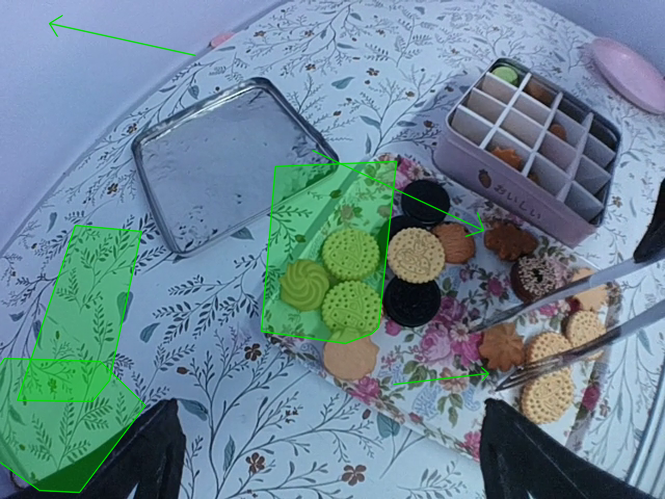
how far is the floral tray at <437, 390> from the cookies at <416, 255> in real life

~11.0 centimeters.

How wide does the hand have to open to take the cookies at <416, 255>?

~4.8 centimeters.

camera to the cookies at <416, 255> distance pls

~28.0 centimeters.

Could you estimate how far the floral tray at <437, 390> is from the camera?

~25.4 centimeters.

